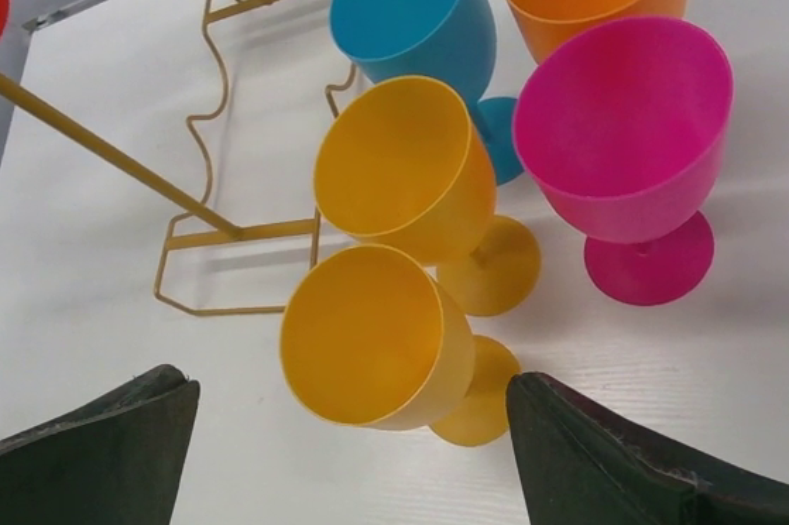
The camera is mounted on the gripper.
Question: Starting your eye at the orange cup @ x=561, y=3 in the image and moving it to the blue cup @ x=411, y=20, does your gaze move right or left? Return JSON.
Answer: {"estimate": "left"}

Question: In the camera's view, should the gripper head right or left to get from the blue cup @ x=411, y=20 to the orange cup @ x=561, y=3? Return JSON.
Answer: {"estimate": "right"}

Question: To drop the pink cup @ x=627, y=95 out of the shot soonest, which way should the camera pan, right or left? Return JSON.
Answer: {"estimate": "left"}

